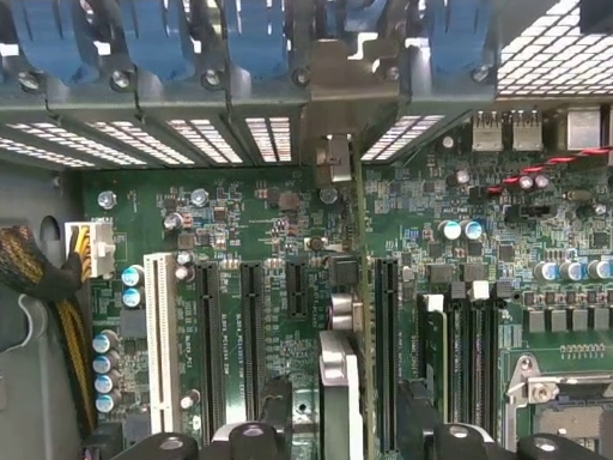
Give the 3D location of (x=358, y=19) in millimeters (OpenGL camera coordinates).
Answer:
(11, 44, -101)

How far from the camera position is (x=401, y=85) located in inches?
4.38

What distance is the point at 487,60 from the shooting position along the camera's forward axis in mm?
108

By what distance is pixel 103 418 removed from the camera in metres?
0.21

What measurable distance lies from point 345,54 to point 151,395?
0.547ft

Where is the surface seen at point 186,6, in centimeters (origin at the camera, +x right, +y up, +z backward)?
(-2.5, 4.7, -10.1)

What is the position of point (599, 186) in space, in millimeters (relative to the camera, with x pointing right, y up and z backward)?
(138, 21, -219)

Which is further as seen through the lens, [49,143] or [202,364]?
[202,364]

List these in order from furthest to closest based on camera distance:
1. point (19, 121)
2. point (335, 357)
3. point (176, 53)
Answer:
point (335, 357) > point (19, 121) > point (176, 53)

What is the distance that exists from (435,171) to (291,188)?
0.07 meters

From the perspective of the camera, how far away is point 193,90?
0.11 meters

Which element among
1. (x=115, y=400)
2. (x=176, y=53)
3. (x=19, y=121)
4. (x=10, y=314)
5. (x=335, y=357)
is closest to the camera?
(x=176, y=53)

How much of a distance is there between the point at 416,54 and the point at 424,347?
0.14 m

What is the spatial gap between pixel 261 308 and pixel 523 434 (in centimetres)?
13.9

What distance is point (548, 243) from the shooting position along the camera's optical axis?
218mm

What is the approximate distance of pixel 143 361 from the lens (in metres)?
0.21

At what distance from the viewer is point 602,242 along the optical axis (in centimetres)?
21.8

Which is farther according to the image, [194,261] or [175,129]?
[194,261]

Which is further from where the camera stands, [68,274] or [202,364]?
[202,364]

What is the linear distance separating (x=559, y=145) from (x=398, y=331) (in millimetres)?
107

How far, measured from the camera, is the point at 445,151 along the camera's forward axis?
0.21 m

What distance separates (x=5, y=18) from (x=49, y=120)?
0.02 meters

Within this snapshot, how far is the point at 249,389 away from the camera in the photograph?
215 mm
